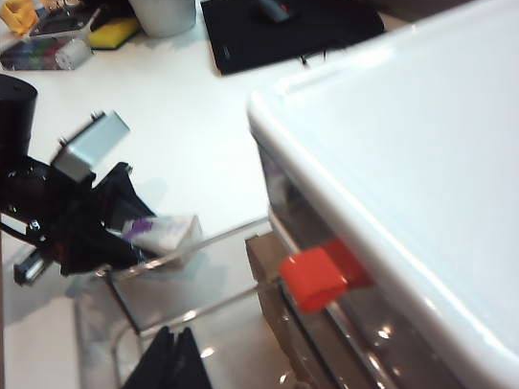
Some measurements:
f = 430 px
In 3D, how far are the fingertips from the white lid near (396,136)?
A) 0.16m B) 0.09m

B)

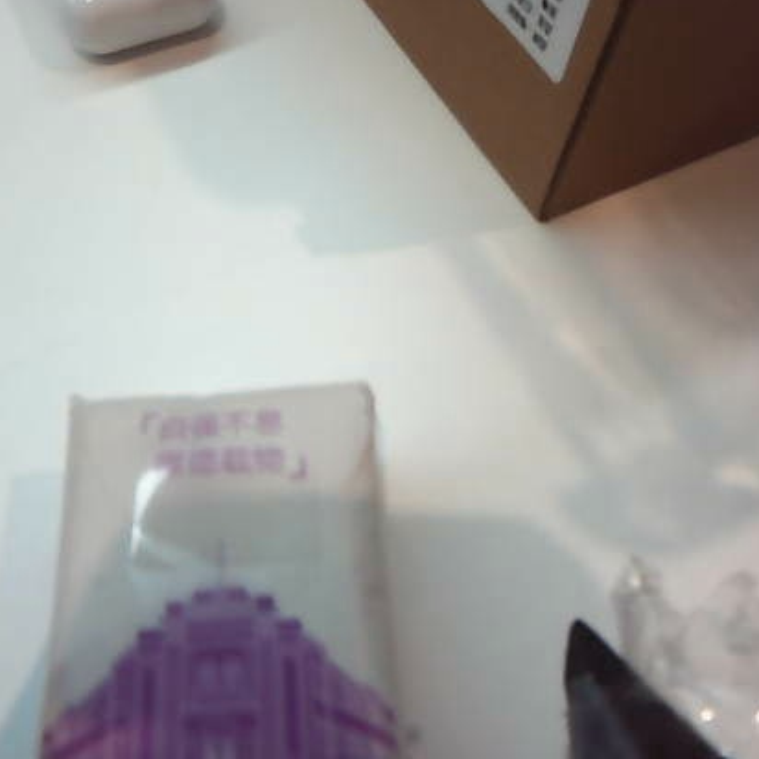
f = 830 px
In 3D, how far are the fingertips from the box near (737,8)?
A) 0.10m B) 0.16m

B)

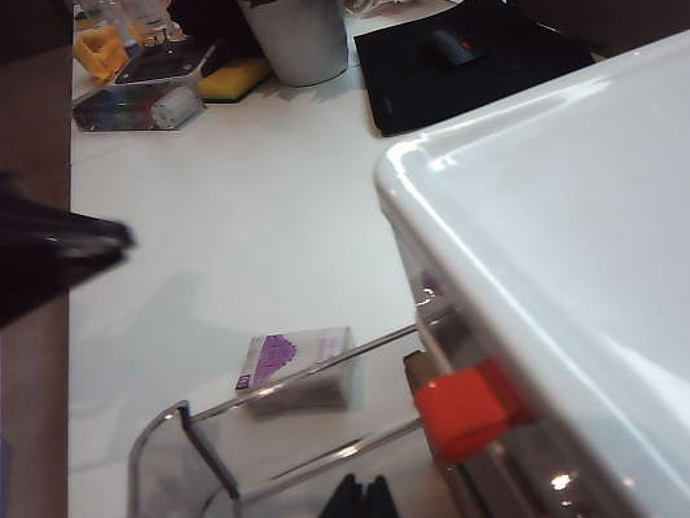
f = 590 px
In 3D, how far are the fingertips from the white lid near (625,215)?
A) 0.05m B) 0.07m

B)

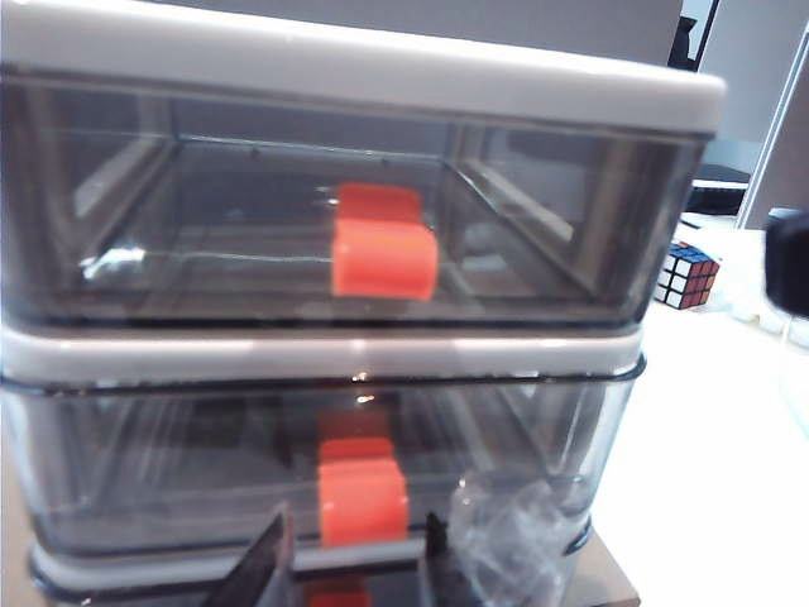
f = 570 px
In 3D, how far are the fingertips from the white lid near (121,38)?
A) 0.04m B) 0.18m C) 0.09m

C)

